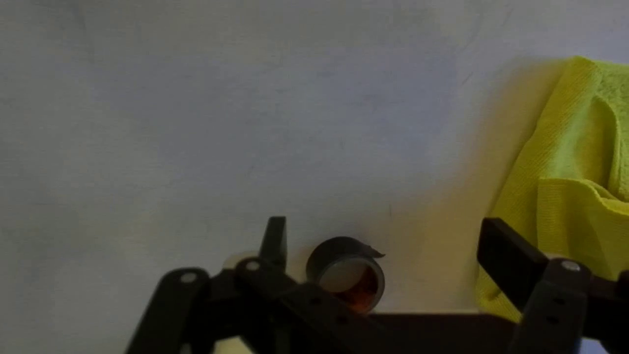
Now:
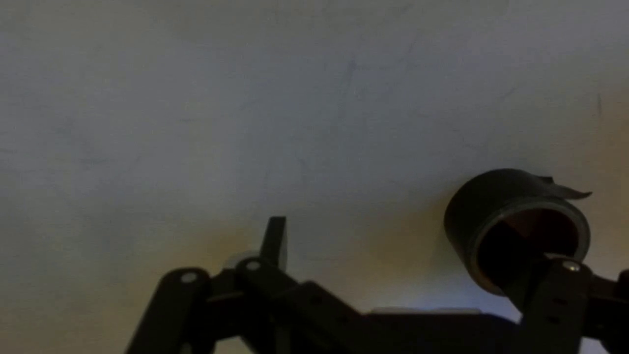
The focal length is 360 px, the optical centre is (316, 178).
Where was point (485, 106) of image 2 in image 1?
[330, 198]
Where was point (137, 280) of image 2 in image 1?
[55, 299]
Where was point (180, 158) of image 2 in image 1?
[121, 206]
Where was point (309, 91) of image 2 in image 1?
[224, 174]
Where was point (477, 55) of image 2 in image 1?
[327, 169]
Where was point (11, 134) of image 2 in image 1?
out of view
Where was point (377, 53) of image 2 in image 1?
[270, 159]
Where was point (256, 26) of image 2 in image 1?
[196, 130]
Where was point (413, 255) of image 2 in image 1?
hidden
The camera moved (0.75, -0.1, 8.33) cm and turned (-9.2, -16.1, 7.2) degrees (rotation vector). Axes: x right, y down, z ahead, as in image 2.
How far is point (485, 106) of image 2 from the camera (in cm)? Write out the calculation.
In image 1: (330, 198)
Lens distortion: small
With the camera's turn undone = (330, 198) rotated by (9.2, 16.1, -7.2) degrees = (434, 131)
Shift in x = 434 - 485 = -51 px
Pixels from centre = 434 - 316 = 118 px
Depth = (focal length * move right - pixels from centre * move ahead) / shift = (360 * 0.75 - 118 * 8.33) / (-51) = (270 - 982.94) / (-51) = -712.94 / (-51) = 14.0 cm
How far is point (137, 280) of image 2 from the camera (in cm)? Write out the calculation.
In image 1: (55, 299)
Lens distortion: small
With the camera's turn undone = (55, 299) rotated by (9.2, 16.1, -7.2) degrees = (203, 246)
Shift in x = 203 - 137 = 66 px
Pixels from centre = 203 - 316 = -113 px
Depth = (focal length * move right - pixels from centre * move ahead) / shift = (360 * 0.75 - (-113) * 8.33) / 66 = (270 - (-941.29)) / 66 = 1211.29 / 66 = 18.4 cm
